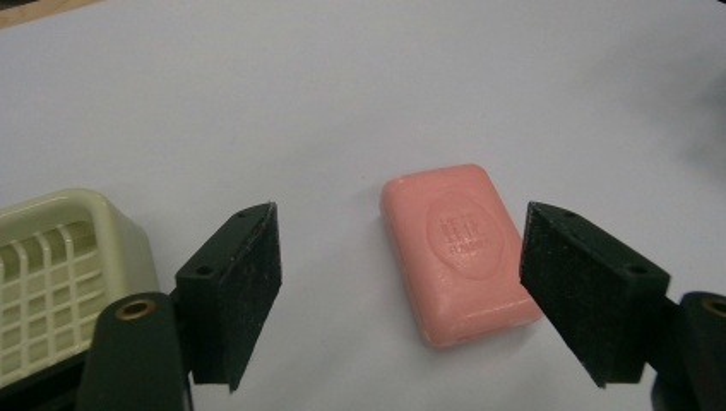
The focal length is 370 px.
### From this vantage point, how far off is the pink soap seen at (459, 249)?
Approximately 0.154 m.

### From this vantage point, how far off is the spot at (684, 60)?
Approximately 0.277 m.

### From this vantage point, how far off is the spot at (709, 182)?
Approximately 0.214 m.

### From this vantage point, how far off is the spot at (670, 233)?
Approximately 0.194 m.

